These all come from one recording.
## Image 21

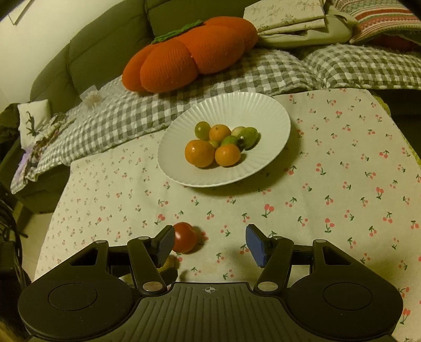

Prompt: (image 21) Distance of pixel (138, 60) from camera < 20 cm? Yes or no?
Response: no

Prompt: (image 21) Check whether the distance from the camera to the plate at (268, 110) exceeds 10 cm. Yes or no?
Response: yes

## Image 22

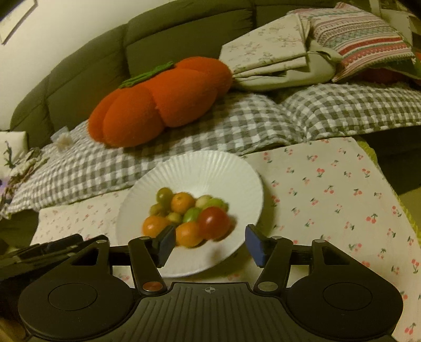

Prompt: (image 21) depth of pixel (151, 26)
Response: 67.3 cm

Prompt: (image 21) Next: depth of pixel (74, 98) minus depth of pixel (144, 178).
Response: 55.4 cm

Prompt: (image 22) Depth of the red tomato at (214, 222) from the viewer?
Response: 21.1 cm

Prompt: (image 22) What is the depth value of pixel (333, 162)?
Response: 26.8 cm

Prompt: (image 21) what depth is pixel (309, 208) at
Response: 21.2 cm

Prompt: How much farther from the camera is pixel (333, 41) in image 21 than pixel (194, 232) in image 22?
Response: 11.2 cm

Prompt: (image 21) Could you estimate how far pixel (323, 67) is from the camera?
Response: 33.5 cm

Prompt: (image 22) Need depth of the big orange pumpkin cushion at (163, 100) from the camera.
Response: 32.2 cm

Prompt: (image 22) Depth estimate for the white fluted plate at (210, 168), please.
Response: 31.1 cm

